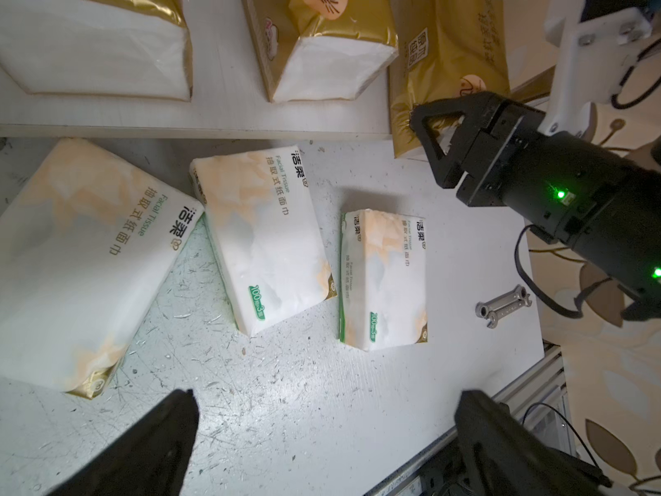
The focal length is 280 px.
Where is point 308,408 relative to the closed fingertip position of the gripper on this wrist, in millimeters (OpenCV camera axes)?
(-23, 108, 195)

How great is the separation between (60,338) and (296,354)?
18.6cm

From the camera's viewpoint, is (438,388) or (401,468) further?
(438,388)

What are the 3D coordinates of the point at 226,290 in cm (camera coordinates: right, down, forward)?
(-8.9, 3.4, 23.6)

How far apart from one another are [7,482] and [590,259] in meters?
0.398

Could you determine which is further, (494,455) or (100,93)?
(100,93)

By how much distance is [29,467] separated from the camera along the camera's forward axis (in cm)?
18.8

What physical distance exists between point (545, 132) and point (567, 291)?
505 millimetres

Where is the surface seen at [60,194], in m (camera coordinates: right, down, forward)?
(-0.161, -0.030, 0.163)

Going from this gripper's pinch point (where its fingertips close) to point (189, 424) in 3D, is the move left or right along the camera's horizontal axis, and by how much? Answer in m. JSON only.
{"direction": "left", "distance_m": 0.046}

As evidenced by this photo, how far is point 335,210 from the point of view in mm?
323

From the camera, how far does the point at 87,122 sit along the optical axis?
0.164 metres

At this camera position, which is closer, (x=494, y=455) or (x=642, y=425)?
(x=494, y=455)

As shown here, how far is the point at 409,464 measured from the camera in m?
0.353

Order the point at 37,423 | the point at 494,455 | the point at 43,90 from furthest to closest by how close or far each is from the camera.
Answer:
the point at 37,423, the point at 43,90, the point at 494,455

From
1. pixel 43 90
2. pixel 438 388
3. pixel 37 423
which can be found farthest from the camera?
pixel 438 388

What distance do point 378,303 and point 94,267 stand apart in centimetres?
22.4

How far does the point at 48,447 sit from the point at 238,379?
5.18 inches

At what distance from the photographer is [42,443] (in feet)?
0.629

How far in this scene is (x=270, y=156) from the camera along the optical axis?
22.9cm

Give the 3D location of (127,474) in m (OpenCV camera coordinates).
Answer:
(-0.047, 0.049, 0.063)

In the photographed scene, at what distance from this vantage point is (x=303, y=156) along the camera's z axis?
1.004 ft

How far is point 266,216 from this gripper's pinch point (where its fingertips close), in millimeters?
156

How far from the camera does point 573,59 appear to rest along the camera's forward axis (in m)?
0.169

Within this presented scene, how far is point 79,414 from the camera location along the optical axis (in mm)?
202

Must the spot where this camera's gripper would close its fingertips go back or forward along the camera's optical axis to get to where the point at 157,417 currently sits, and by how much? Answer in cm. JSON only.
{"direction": "back", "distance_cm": 1.8}

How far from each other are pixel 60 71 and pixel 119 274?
0.106 meters
